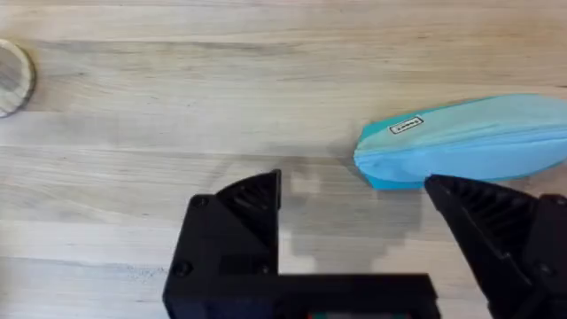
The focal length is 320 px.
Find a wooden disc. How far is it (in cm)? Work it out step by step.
Pixel: (13, 79)
Edge pixels: (18, 45), (18, 111)
Apparent span = 111 - 45 = 66 px
Actual span ≈ 9.1 cm
Distance from the camera = focal length * actual span / apparent span = 320 * 9.1 / 66 = 44.1 cm
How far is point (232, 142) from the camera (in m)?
0.397
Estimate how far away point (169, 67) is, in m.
0.412
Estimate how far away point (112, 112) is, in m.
0.411
